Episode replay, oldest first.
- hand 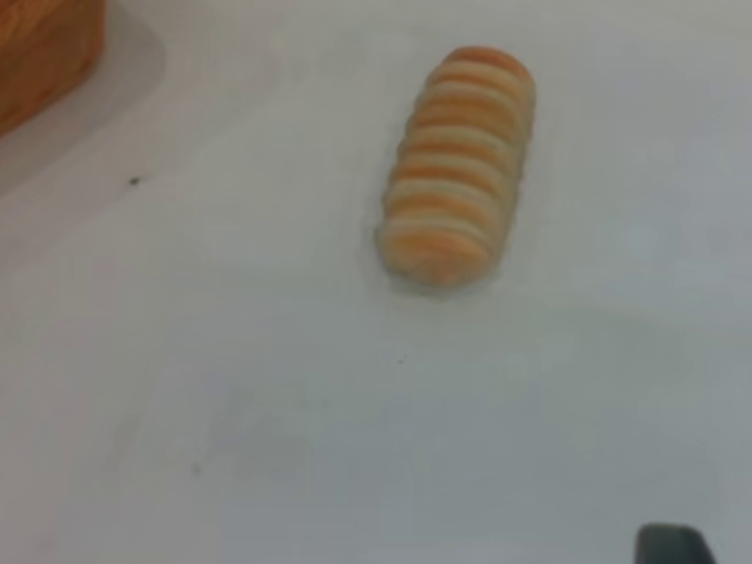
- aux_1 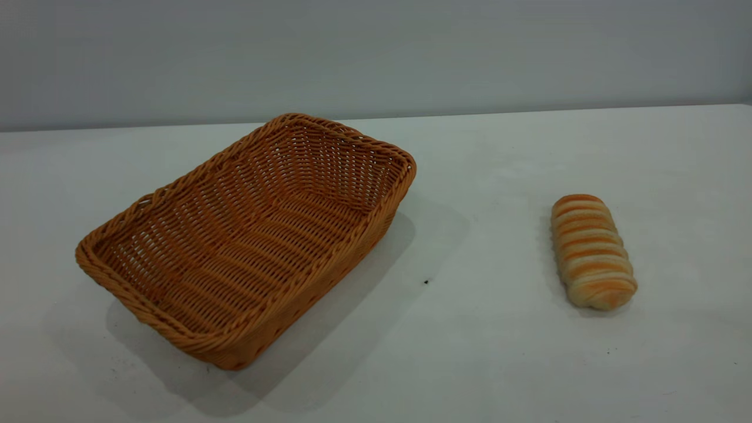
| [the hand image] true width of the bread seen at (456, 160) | 0.064 meters |
